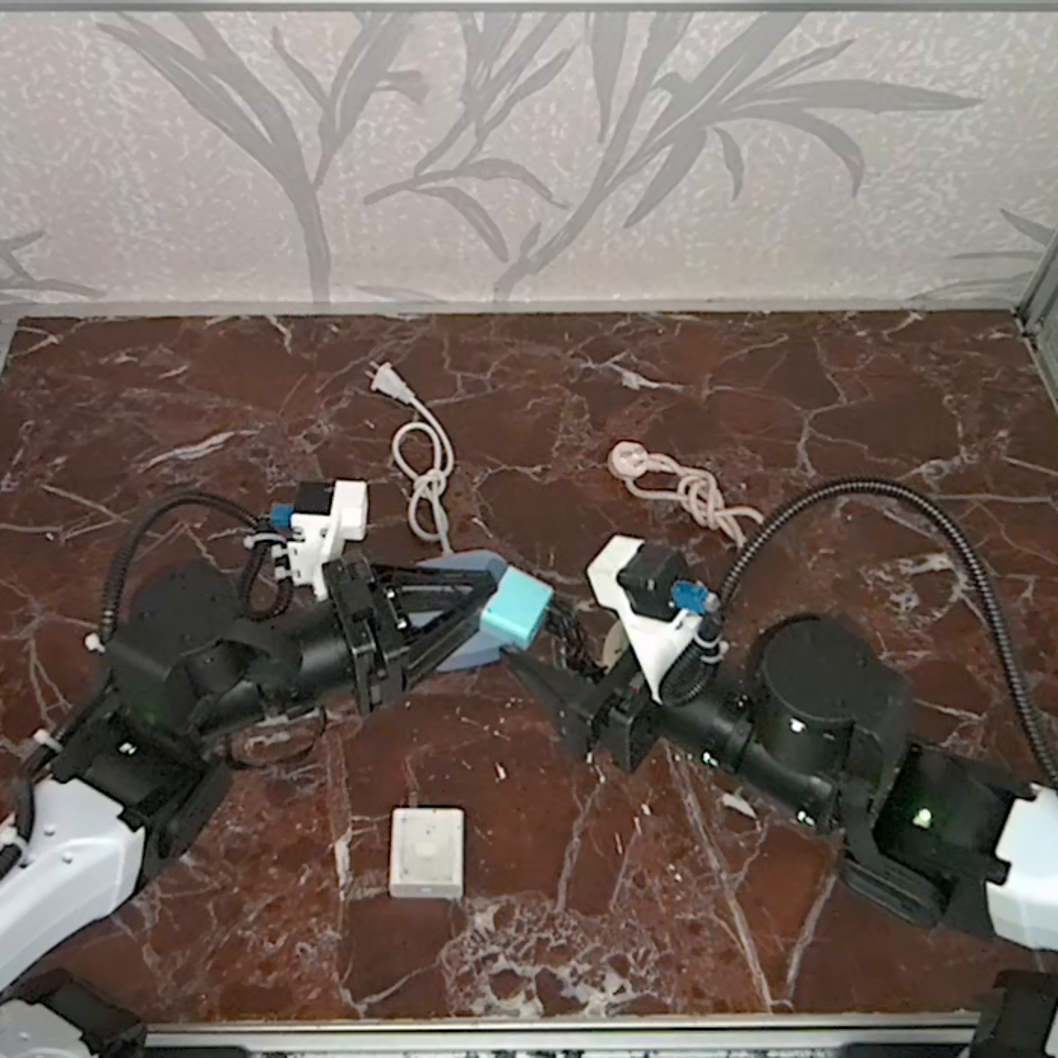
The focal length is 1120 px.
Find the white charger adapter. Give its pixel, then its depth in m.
(428, 861), 0.835 m
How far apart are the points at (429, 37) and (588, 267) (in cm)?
33.2
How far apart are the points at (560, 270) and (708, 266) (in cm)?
16.7
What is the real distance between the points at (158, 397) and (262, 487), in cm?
16.8
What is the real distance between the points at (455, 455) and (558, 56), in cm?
39.5
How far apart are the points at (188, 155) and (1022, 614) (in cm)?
90.2
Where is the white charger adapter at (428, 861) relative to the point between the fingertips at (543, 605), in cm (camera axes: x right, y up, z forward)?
-7.7, -21.3, 12.1
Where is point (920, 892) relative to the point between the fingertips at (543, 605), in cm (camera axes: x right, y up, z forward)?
17.4, -11.3, -16.2
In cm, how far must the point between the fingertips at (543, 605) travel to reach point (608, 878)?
27.9
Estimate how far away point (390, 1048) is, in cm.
78.8
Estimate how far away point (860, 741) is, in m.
0.547
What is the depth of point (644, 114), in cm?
109.9
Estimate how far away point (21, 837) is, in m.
0.535
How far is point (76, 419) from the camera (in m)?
1.146
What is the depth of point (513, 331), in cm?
122.9
